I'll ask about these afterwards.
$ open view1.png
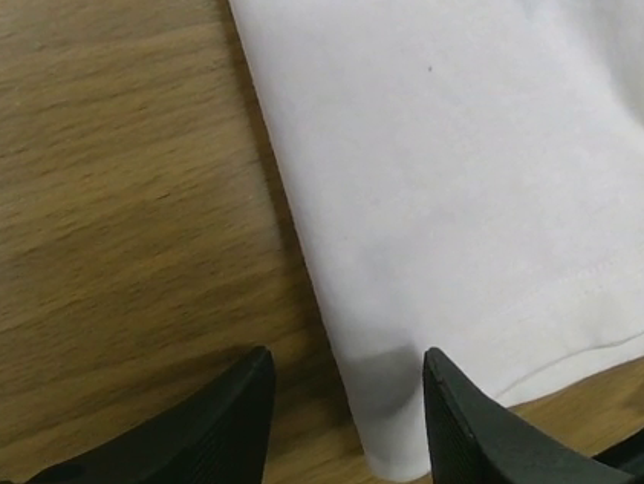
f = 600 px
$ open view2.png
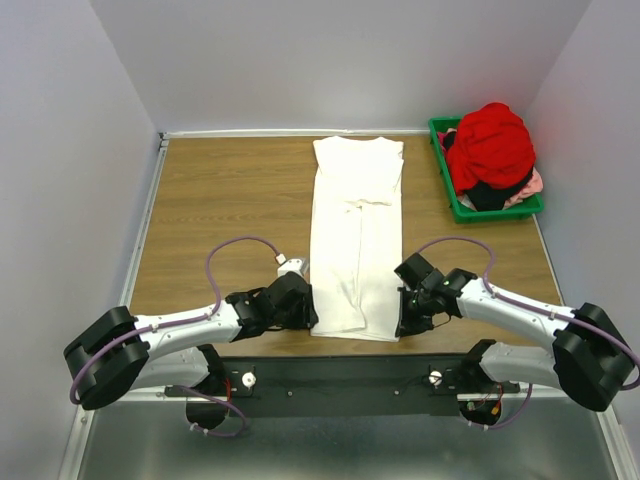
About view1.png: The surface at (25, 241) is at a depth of 13 cm.
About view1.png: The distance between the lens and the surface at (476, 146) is 15 cm.
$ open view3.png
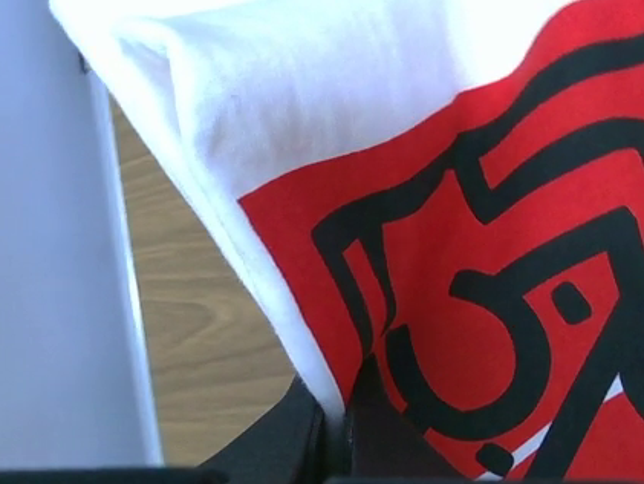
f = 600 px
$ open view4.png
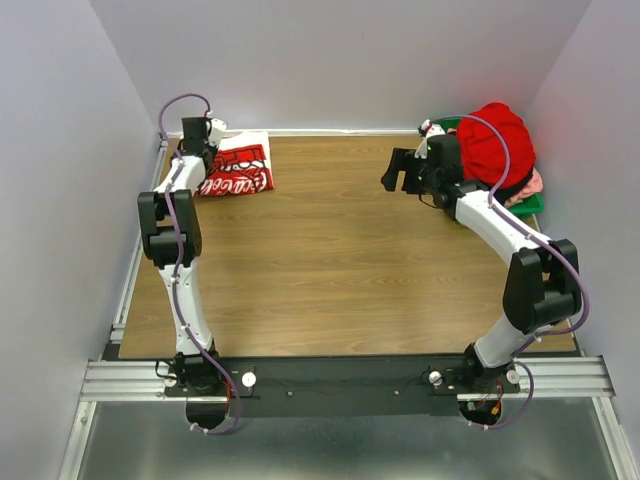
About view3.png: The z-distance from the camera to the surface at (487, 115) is 17 cm.
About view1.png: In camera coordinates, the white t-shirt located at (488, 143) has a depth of 15 cm.
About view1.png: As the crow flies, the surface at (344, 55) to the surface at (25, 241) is 8 cm.
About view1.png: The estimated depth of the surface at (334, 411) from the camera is 16 cm.
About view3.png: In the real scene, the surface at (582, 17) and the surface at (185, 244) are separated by 16 cm, point to point.
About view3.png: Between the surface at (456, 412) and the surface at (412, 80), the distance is 9 cm.
